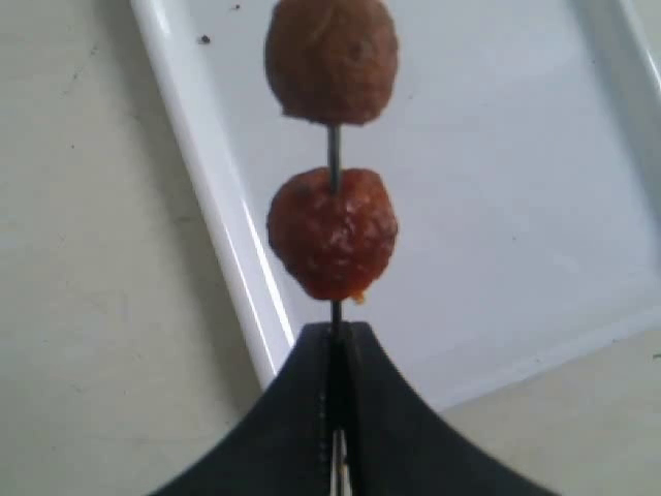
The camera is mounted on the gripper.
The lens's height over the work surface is 201 mm.
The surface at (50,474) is 0 mm above the work surface.
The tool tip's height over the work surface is 80 mm.
